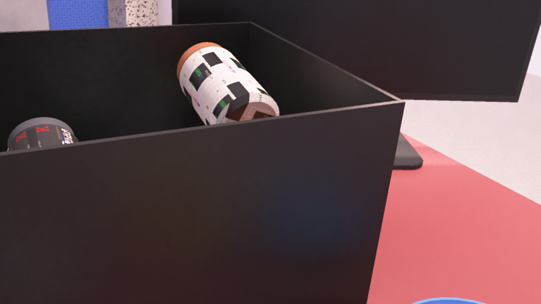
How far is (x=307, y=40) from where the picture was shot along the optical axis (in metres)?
0.788

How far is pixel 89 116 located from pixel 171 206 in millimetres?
299

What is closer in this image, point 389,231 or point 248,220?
point 248,220

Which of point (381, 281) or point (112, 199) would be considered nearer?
point (112, 199)

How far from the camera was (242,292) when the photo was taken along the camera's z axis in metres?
0.445

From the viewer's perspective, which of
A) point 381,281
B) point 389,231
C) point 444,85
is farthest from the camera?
point 444,85

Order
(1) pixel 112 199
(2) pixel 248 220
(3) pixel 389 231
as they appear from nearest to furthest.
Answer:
1. (1) pixel 112 199
2. (2) pixel 248 220
3. (3) pixel 389 231

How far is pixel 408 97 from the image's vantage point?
2.786 feet

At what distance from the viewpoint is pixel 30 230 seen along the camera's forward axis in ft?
1.095

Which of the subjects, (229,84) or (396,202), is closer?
(229,84)

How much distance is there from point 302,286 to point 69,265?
0.209 metres

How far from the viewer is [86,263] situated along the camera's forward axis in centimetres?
36.3

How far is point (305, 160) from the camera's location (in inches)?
16.35

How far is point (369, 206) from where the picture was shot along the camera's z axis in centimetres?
47.3

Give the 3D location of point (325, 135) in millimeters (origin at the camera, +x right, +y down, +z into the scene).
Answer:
(43, -13, 414)

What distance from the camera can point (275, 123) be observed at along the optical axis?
0.387 metres

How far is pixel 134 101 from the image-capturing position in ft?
2.107

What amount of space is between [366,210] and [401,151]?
1.314ft

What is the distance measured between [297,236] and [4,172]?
234mm

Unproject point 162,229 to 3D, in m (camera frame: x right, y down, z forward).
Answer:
(-0.078, 0.056, 0.380)

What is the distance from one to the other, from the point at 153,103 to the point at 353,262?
1.049 ft

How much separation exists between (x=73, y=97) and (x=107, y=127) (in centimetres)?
5.5

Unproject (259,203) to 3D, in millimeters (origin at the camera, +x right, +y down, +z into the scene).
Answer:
(-8, 40, 412)
